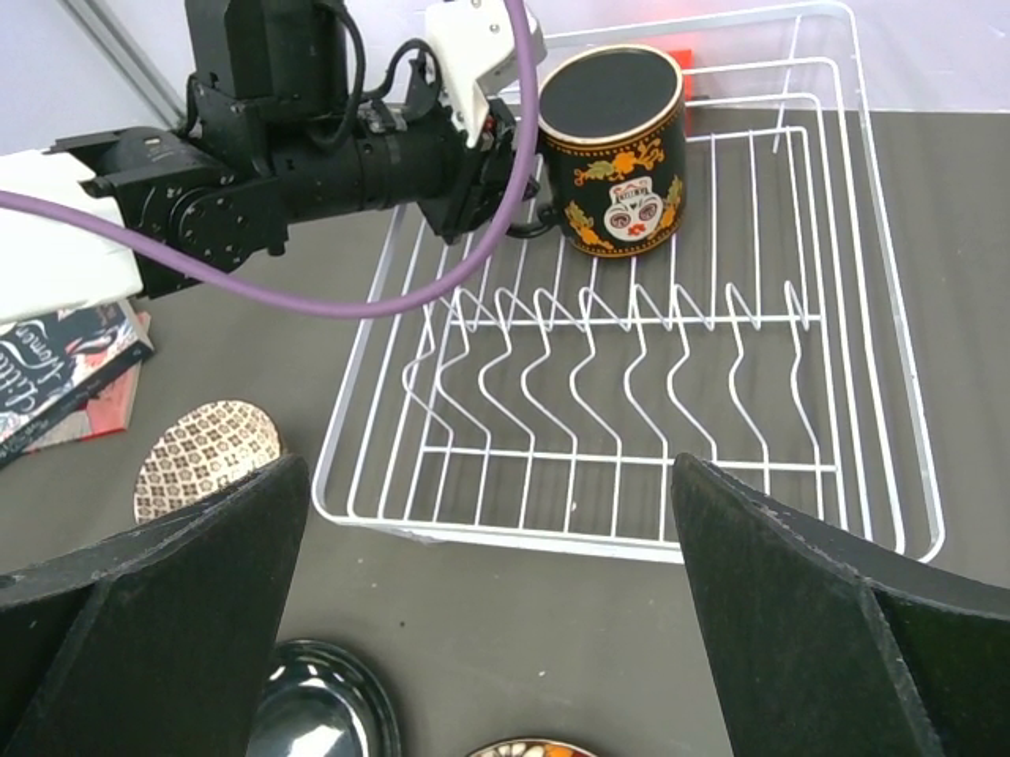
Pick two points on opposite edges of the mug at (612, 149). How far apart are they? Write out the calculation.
Actual size ≈ 14.8 cm
Opposite edges: (590, 253), (635, 45)
Apparent size = √((635 - 590)² + (253 - 45)²) = 213 px
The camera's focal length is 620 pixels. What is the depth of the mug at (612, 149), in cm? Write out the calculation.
Distance from the camera = focal length · actual size / apparent size = 620 · 14.8 / 213 = 43.1 cm
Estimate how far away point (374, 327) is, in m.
0.54
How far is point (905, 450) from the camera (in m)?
0.39
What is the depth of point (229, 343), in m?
0.57
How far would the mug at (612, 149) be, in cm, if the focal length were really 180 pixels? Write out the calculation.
Distance from the camera = focal length · actual size / apparent size = 180 · 14.8 / 213 = 12.5 cm
